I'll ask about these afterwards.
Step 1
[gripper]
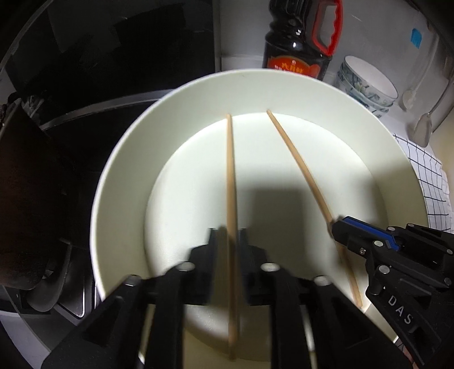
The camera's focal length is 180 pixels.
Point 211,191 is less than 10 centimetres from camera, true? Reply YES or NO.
NO
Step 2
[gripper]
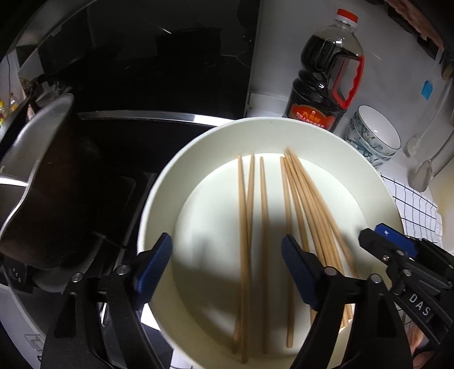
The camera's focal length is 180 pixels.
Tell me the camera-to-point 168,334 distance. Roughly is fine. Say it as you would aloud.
eight centimetres
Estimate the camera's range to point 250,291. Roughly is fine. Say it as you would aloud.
fifteen centimetres
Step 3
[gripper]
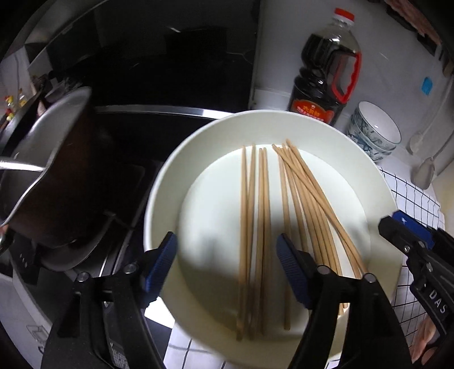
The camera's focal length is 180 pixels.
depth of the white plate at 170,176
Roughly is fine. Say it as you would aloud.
sixteen centimetres
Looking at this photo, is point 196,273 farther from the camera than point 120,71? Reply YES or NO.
NO
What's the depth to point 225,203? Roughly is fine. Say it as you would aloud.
twenty centimetres
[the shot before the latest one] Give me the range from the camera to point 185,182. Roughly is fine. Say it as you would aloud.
eighteen centimetres
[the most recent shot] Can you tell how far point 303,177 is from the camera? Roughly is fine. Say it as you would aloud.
twenty-two centimetres
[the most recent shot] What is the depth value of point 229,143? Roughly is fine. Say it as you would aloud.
twenty-three centimetres
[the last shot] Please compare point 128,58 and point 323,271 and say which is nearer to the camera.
point 323,271
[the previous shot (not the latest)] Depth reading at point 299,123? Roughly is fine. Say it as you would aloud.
twenty centimetres
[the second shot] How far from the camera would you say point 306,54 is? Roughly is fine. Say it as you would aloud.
seventeen centimetres
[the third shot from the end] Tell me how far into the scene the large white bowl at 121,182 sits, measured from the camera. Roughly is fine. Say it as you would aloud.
eleven centimetres
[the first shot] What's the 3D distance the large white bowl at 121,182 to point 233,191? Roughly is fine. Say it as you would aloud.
nine centimetres
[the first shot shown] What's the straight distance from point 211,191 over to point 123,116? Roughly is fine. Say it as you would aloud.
twenty-three centimetres
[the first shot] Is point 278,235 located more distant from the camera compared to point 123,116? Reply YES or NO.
NO
